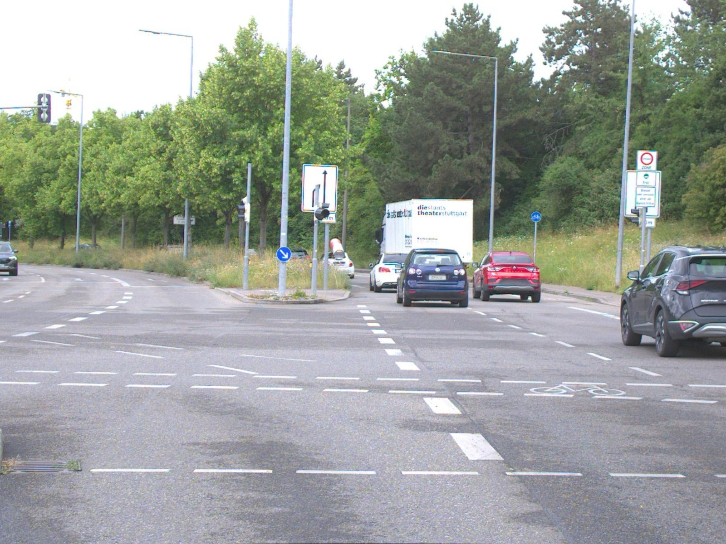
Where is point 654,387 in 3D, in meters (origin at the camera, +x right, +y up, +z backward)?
(3.26, -1.29, -17.47)

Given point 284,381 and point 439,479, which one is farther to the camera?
point 284,381

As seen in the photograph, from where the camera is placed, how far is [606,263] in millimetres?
62204

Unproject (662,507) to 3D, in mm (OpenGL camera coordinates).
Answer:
(1768, -1385, -9189)

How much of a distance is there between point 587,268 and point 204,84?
19852 millimetres

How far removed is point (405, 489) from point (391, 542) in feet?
5.48

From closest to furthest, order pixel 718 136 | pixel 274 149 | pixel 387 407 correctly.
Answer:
1. pixel 387 407
2. pixel 274 149
3. pixel 718 136

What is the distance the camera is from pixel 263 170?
171 ft

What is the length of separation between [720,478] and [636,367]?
33.9ft

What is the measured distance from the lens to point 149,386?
16.7m

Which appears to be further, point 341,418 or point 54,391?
point 54,391

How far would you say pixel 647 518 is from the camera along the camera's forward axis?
8.80 meters

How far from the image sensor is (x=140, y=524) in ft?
27.8

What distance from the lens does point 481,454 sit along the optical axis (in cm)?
1137

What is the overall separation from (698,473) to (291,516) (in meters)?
3.25

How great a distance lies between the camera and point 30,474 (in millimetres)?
10108

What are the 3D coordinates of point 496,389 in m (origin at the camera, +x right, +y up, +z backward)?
(1.44, -1.26, -16.78)

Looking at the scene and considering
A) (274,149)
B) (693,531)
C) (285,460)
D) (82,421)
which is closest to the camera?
(693,531)

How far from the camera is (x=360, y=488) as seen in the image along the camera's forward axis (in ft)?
31.9

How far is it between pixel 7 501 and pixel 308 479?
6.65 feet

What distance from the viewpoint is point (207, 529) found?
8323 mm

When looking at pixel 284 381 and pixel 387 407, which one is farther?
pixel 284 381

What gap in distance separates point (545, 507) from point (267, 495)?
5.46ft
